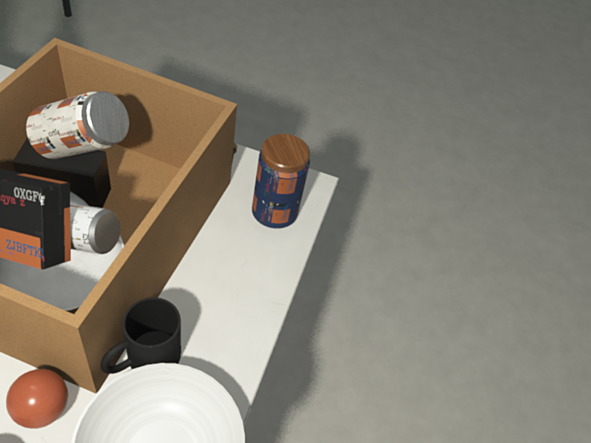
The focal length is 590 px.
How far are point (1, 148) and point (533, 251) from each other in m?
1.634

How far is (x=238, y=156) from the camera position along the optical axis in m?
1.024

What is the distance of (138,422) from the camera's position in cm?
71.2

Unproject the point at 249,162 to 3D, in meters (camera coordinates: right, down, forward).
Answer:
(-0.080, -0.103, 1.019)

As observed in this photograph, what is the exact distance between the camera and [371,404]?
59.83 inches

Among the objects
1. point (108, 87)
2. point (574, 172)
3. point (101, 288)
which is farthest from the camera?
point (574, 172)

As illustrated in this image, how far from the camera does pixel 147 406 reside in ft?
2.361

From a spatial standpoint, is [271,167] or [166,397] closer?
[166,397]

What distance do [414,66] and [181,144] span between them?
1.784m

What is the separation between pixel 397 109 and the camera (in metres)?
2.295

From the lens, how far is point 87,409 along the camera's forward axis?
2.196ft

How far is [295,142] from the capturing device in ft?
2.812

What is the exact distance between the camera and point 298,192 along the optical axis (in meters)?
0.876

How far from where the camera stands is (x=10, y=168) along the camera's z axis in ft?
2.882

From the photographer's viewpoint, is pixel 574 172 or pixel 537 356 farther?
pixel 574 172

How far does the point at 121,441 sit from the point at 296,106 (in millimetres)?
1687

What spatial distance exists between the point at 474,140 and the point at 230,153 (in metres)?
1.553

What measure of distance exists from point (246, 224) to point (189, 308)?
17.4cm

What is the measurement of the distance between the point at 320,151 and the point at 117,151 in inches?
46.05

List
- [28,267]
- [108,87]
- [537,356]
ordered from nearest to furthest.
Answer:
1. [28,267]
2. [108,87]
3. [537,356]

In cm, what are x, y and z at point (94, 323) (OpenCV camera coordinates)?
(-21.8, 11.0, 63.8)

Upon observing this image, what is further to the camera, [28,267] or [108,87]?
[108,87]

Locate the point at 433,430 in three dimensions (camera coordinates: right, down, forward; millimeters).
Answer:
(353, 534, 1500)
